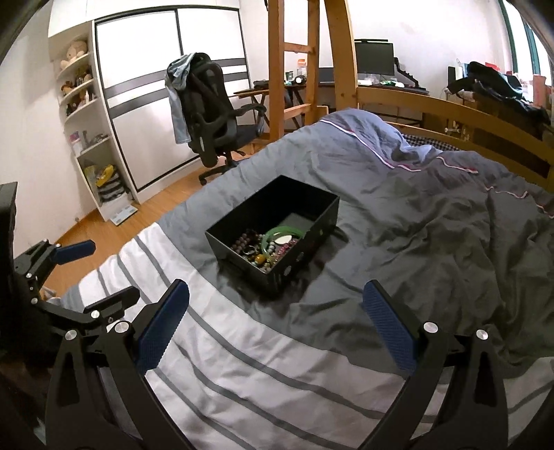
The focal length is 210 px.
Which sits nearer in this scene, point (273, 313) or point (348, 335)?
point (348, 335)

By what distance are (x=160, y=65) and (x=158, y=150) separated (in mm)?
887

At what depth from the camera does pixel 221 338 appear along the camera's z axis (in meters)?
0.226

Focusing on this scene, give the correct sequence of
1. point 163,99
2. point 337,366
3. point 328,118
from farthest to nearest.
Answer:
1. point 163,99
2. point 328,118
3. point 337,366

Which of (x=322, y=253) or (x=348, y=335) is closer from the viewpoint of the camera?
(x=348, y=335)

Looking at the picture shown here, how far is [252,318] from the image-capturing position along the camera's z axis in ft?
0.807

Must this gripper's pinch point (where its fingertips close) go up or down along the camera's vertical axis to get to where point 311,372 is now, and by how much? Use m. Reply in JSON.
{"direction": "down", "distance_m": 0.123}

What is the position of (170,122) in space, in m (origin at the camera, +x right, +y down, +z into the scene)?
(-1.061, -1.013, 1.762)

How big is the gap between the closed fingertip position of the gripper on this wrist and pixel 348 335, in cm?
13.9

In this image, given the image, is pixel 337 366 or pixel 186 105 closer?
pixel 337 366

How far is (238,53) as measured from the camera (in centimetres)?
200.3

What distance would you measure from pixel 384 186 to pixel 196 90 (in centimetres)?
133.3

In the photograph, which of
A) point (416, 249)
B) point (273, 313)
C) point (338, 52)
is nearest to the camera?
point (273, 313)

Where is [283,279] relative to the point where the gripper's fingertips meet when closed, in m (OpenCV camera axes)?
(0.007, 0.034, 0.138)

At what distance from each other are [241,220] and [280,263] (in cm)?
12.1

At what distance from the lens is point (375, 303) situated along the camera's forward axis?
0.310 feet

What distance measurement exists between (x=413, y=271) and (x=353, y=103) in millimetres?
784

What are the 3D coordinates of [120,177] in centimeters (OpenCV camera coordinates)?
(-155.9, -46.2, 167.9)

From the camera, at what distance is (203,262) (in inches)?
12.29

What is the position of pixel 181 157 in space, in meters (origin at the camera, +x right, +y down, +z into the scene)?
(-1.001, -0.703, 2.022)

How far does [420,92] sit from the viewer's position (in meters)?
1.132

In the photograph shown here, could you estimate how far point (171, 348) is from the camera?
0.212 metres

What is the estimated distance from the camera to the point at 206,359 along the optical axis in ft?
0.674

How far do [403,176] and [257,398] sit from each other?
47.3 centimetres

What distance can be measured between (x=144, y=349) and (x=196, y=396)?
0.184 m

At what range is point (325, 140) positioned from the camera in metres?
0.497

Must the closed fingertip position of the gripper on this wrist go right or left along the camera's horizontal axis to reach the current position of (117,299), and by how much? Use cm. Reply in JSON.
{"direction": "left", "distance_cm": 12.3}
